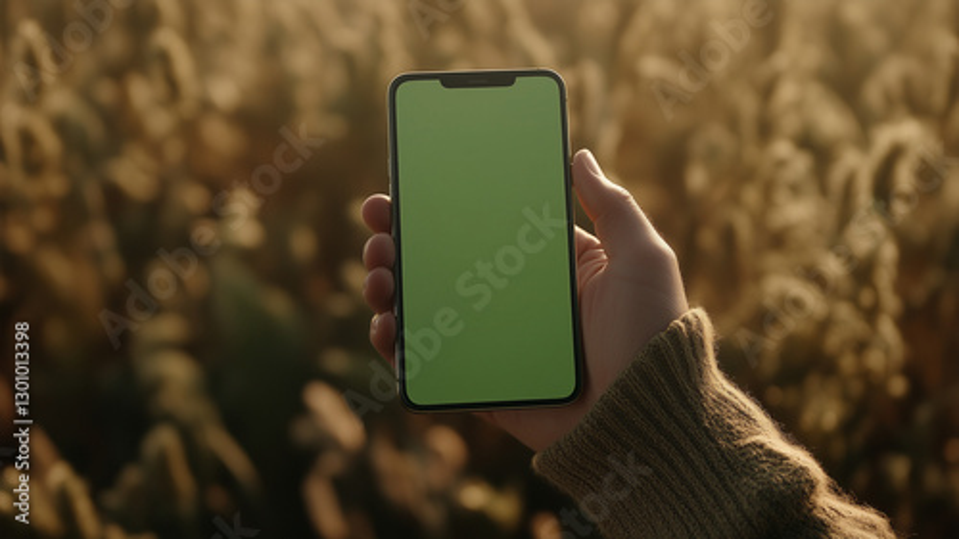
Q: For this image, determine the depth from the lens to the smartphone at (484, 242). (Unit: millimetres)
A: Approx. 719 millimetres
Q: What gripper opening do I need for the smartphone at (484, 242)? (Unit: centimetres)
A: Approx. 7.8 centimetres
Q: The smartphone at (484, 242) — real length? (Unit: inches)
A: Approx. 5.8 inches
